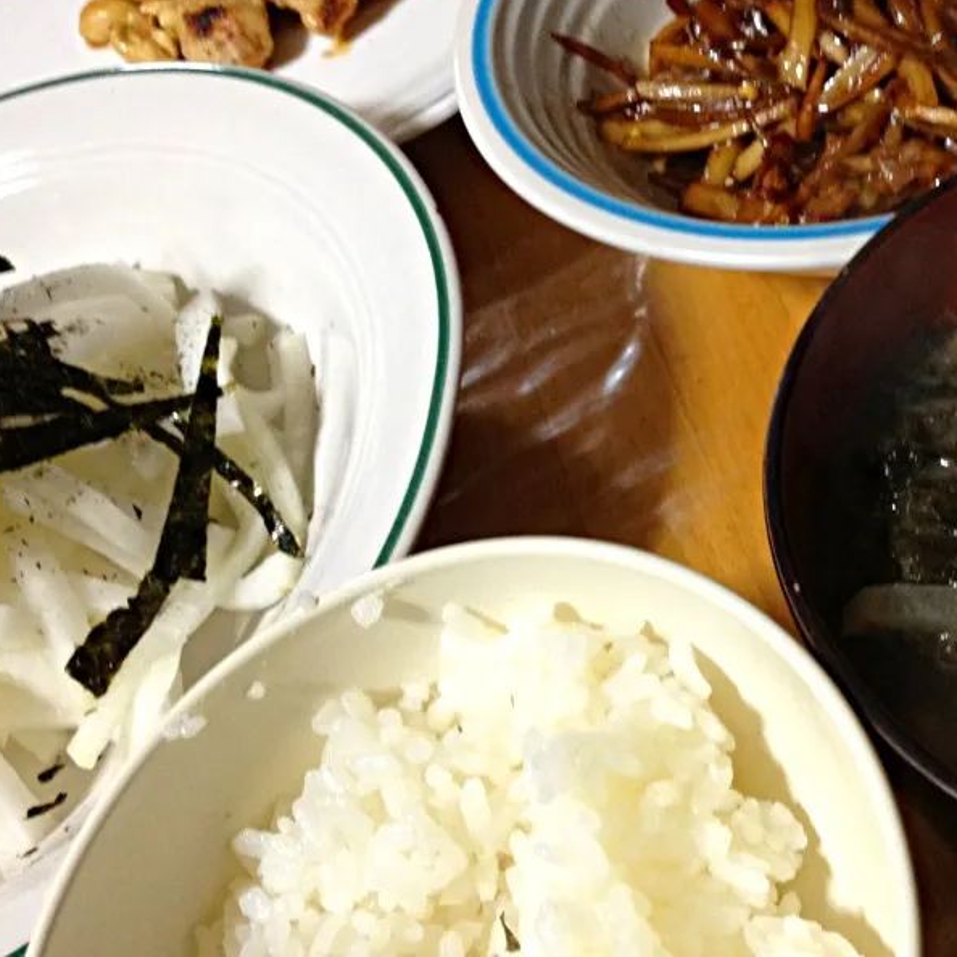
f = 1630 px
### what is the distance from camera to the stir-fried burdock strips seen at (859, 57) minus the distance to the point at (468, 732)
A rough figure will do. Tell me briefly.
7 cm more distance.

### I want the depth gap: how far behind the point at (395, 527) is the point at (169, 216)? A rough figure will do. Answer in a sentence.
The gap is 7 cm.

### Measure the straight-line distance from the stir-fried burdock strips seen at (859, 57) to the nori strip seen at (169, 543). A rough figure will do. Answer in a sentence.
I get 14 cm.

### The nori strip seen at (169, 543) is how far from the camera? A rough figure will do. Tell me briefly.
24 cm or so.

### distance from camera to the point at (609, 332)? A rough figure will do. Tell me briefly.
Roughly 26 cm.

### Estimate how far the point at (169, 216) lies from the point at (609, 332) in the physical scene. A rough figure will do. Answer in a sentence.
It comes to 9 cm.

